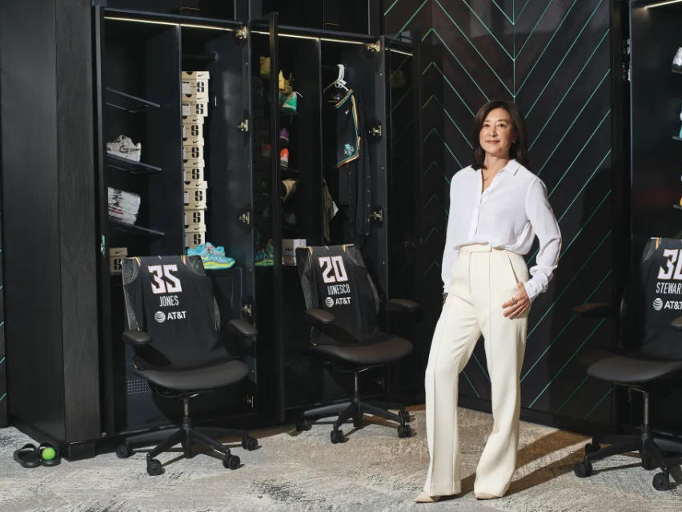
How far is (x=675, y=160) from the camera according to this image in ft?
15.9

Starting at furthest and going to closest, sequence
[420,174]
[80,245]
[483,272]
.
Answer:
1. [420,174]
2. [80,245]
3. [483,272]

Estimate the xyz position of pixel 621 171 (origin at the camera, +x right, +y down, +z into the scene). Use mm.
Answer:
(1485, -449, 4763)

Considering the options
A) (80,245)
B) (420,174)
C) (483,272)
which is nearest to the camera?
(483,272)

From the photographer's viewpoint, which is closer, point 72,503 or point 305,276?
point 72,503

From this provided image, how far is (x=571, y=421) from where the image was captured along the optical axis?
5031mm

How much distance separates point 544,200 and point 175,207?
2227mm

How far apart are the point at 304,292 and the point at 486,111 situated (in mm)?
1747

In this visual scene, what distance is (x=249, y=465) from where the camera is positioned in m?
4.45

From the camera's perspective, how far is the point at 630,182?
15.7ft

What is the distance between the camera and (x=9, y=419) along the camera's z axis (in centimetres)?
529

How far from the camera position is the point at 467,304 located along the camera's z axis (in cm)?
377

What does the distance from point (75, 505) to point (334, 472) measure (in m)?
1.20

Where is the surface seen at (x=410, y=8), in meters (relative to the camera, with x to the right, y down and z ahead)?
(0.43, -1.55, 5.65)

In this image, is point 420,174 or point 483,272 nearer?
point 483,272

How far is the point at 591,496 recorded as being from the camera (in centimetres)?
389

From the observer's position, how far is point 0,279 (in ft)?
17.0

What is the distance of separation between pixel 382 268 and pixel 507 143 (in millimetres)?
1789

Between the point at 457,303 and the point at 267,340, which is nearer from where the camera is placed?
the point at 457,303

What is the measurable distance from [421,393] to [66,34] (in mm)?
3008

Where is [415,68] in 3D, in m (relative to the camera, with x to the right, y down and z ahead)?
(0.43, -1.09, 5.27)

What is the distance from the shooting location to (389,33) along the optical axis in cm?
559

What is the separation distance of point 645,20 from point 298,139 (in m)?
2.10
